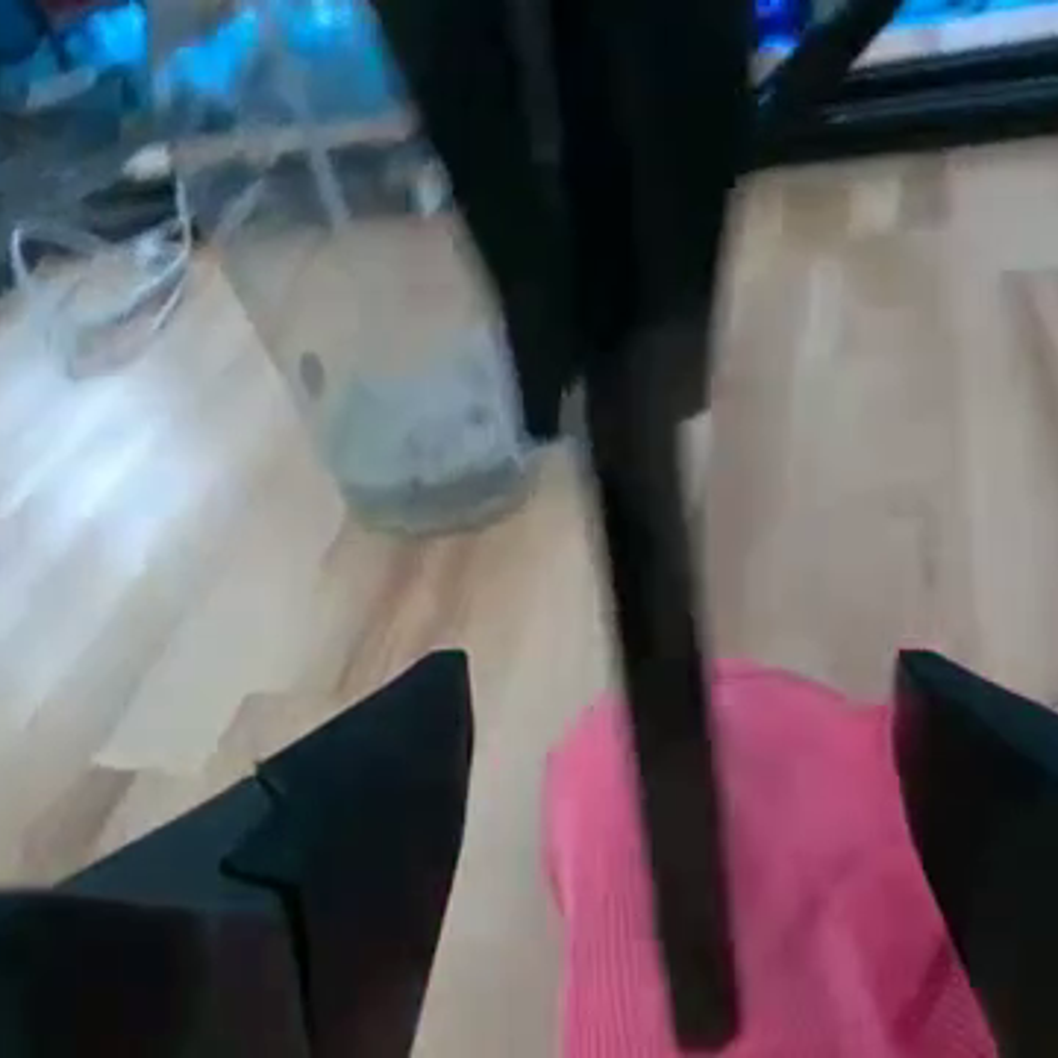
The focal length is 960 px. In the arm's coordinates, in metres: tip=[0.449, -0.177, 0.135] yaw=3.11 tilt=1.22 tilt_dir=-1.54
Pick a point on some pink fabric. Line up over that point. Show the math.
Pink fabric: pixel (850, 980)
Going straight down, the gripper lands at: (689, 705)
Offset right in the picture: about 0.018 m
Offset up in the picture: about 0.005 m, after correcting for the viewing angle (in raw pixels, the point is below the landing spot)
Picture right, in the arm's axes = (cos(yaw), sin(yaw)) = (cos(3.11), sin(3.11)) = (-1.000, 0.032)
Picture up, in the arm's axes = (-sin(yaw), cos(yaw)) = (-0.032, -1.000)
Move = offset right * picture right + offset up * picture up = 0.018 * (-1.000, 0.032) + 0.005 * (-0.032, -1.000) = (-0.018, -0.004) m
New position = tip + move = (0.449, -0.177) + (-0.018, -0.004) = (0.431, -0.181) m
Length of the move = sqrt((-0.018)^2 + (-0.004)^2) = 0.018 m
Lined up already (within 0.02 m)? 0.018 < 0.02, so yes
